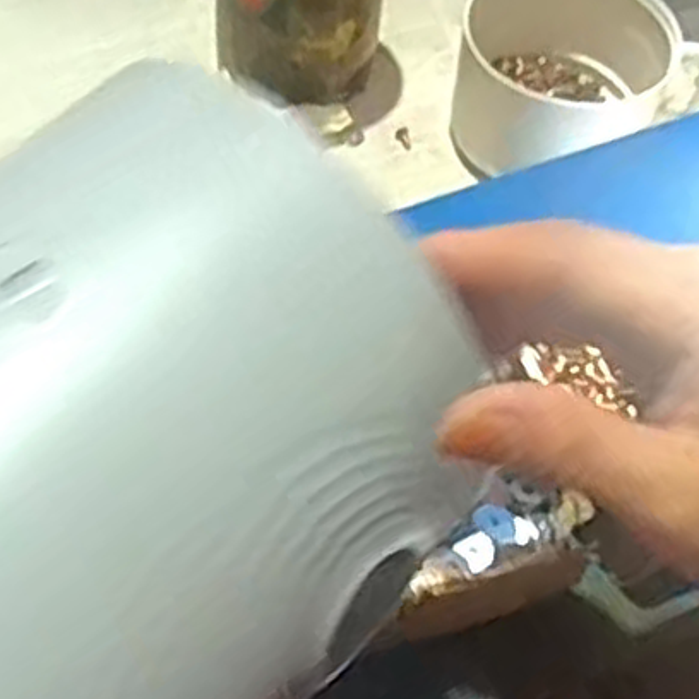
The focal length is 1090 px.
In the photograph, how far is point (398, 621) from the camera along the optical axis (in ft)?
1.353

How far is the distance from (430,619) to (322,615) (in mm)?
171

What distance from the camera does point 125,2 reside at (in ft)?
2.111

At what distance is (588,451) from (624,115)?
1.195ft

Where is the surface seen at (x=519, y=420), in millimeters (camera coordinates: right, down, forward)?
(36, 15, 236)

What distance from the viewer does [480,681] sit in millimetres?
1088

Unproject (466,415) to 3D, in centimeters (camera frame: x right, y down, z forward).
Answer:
(2.5, 1.4, 23.5)

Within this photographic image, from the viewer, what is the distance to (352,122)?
1.957ft

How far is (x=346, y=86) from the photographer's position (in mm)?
615

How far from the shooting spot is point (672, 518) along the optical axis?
0.803 feet

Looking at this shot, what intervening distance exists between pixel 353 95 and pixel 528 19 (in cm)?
17.9

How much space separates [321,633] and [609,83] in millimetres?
456

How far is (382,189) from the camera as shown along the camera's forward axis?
59.4cm

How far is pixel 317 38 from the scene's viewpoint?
598mm

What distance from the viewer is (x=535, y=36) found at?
0.723m

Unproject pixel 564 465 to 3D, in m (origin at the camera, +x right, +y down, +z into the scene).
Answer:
(0.046, 0.024, 0.240)

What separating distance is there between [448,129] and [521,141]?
0.043 m

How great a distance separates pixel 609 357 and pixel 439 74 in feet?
1.326
